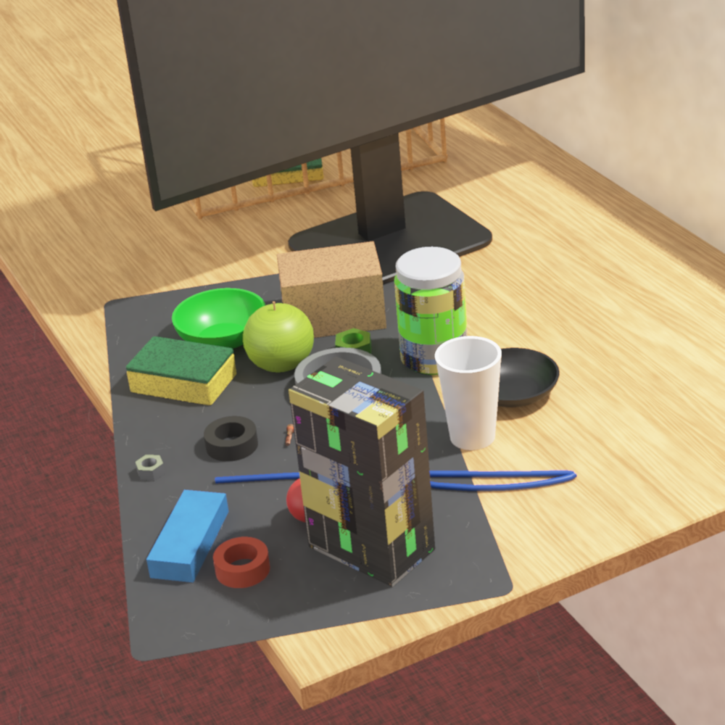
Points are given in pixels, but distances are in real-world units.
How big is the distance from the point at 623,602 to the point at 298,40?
1.089 metres

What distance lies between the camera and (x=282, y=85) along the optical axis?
72.21 inches

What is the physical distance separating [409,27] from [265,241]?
0.341 metres

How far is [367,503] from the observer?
56.70 inches

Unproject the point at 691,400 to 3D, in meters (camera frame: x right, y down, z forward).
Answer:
(0.344, 0.040, 1.686)

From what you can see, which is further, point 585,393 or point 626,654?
point 626,654

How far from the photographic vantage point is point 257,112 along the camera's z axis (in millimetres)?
1833

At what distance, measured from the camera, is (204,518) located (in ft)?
5.081

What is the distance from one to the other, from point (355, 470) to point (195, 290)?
1.964 feet

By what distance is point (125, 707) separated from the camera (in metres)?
2.567

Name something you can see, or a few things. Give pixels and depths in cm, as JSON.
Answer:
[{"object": "monitor", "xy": [332, 96], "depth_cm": 187.5}]

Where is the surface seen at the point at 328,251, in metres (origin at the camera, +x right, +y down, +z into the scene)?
(-0.040, -0.128, 1.865)

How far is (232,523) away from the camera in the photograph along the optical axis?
1575 millimetres

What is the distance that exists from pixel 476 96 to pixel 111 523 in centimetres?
131.5

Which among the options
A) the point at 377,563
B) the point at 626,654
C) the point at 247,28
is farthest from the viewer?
the point at 626,654

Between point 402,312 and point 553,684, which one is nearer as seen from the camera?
point 402,312

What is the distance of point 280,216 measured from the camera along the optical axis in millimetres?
2107

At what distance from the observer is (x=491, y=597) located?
1.455 m
